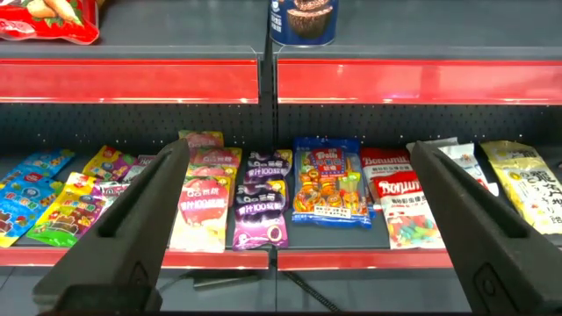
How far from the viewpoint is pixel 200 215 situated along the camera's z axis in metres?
0.59

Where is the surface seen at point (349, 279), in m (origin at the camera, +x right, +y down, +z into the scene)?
(0.219, 0.376, 0.933)

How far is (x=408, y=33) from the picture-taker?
0.945ft

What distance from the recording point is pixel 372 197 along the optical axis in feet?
2.09

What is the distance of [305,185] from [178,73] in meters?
0.42

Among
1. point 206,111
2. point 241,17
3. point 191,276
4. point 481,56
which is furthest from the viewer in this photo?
point 191,276

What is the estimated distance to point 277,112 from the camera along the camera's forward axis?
0.69 meters

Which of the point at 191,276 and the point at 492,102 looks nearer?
the point at 492,102

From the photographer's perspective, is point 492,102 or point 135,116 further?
point 135,116

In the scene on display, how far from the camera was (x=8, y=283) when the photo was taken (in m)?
0.86

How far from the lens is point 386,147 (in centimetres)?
75.2

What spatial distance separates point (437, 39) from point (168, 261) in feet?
1.90

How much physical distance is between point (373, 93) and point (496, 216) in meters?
0.20

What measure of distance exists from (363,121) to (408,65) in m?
0.46

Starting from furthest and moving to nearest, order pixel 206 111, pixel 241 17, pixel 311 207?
pixel 206 111 → pixel 311 207 → pixel 241 17

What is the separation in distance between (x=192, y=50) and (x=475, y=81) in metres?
0.26

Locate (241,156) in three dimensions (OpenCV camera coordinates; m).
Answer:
(-0.102, -0.018, 0.721)

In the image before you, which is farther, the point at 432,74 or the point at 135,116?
the point at 135,116

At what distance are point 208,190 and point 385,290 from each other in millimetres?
671

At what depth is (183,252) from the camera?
56.5 centimetres

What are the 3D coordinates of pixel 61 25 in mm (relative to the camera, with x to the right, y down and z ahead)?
(-217, -136, 277)

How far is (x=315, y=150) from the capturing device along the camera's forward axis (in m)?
0.70

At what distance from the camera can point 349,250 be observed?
1.879 feet
